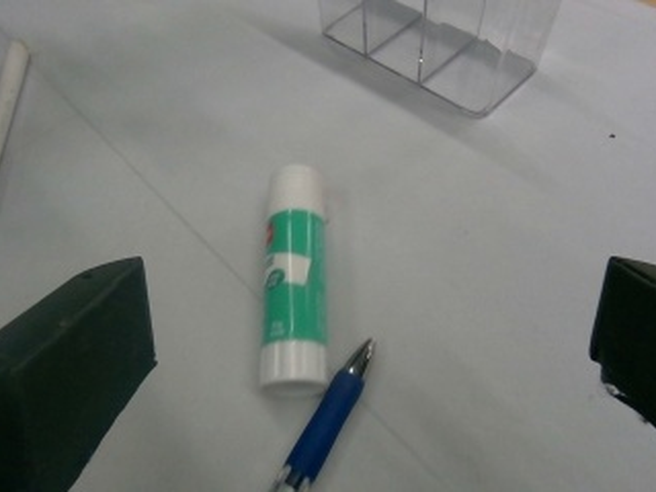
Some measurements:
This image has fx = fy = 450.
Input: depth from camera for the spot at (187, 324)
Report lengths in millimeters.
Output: It's about 192 mm away.
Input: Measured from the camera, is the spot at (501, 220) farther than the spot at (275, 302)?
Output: Yep.
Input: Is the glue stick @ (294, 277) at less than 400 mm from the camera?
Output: Yep.
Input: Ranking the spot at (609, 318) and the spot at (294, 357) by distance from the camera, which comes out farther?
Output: It would be the spot at (294, 357).
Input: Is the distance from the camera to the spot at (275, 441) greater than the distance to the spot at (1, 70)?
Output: Nope.
